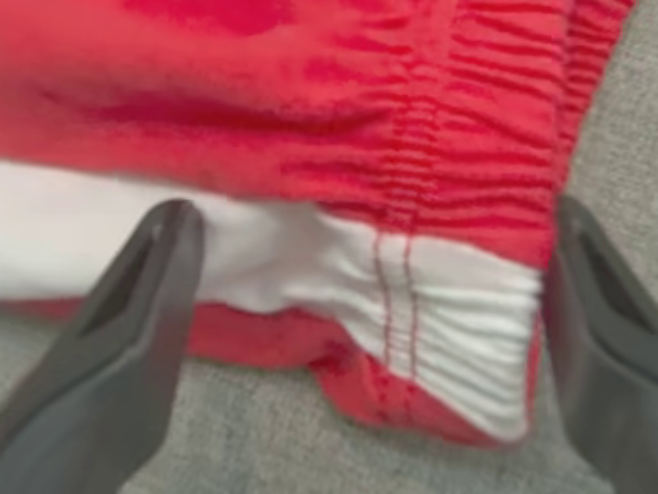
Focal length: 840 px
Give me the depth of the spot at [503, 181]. It's 104 millimeters away.
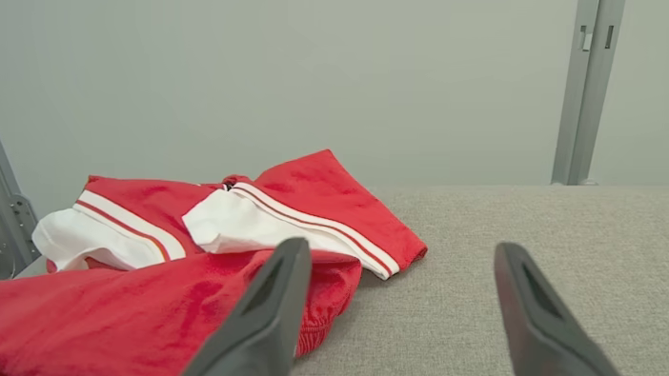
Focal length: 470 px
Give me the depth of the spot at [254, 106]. It's 708 millimeters away.
